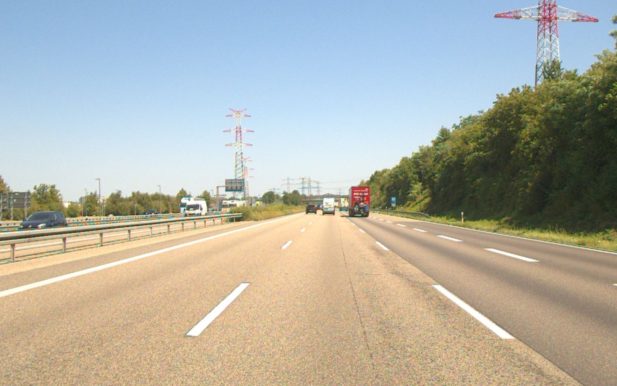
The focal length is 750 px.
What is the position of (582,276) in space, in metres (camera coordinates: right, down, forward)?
(6.20, 1.79, 16.55)

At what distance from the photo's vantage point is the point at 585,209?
41041 millimetres

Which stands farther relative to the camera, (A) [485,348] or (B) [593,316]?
(B) [593,316]

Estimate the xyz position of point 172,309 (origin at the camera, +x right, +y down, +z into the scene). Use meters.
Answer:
(-2.03, 1.66, 11.28)

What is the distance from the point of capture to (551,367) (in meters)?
7.18

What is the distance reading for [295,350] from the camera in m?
8.16

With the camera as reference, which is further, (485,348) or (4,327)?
(4,327)

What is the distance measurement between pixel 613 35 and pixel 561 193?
1082cm

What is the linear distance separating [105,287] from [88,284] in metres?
0.72

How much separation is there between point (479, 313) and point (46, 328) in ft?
19.7

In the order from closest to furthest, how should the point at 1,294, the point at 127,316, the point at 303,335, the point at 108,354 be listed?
the point at 108,354 < the point at 303,335 < the point at 127,316 < the point at 1,294

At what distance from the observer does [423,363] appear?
7.43 meters

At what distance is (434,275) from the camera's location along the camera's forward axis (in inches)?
664

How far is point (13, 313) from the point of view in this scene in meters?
10.9

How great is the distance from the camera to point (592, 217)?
39.2m

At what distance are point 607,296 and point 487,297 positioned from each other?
213 cm

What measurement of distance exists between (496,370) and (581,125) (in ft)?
126

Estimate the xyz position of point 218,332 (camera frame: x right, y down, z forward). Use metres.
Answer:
(-1.11, 1.65, 9.27)

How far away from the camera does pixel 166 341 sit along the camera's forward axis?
8590 millimetres

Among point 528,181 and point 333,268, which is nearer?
point 333,268

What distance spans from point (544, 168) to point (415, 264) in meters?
33.1

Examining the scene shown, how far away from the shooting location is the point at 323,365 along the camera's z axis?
24.2ft

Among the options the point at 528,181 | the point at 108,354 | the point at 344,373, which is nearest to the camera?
the point at 344,373
